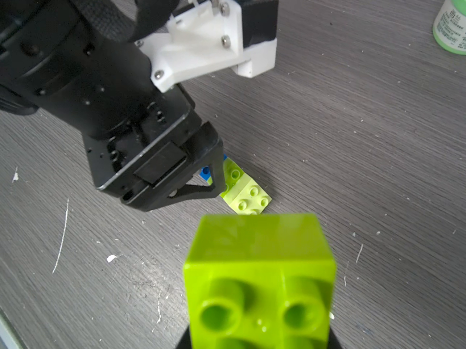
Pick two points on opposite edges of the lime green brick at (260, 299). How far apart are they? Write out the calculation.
Real span: about 3.5 cm
Edge pixels: (186, 299), (332, 299)
Apparent span = 332 - 186 = 146 px
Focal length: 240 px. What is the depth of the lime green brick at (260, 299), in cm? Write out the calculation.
Distance from the camera = focal length * real span / apparent span = 240 * 3.5 / 146 = 5.8 cm
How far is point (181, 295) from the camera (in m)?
0.242
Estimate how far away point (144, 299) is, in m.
0.247
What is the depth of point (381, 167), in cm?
23.8
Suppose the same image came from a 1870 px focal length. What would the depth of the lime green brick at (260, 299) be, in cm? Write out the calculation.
Distance from the camera = focal length * real span / apparent span = 1870 * 3.5 / 146 = 44.8 cm
